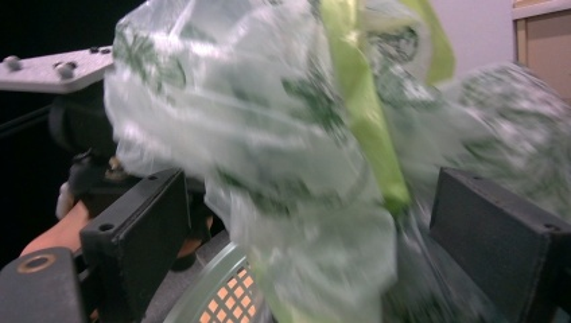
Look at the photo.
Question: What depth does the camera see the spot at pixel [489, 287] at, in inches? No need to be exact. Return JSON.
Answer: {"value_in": 3}

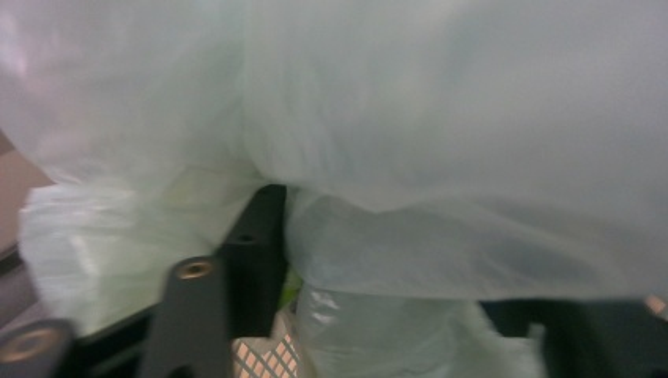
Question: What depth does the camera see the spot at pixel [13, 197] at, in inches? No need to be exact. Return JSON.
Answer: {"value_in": 45}

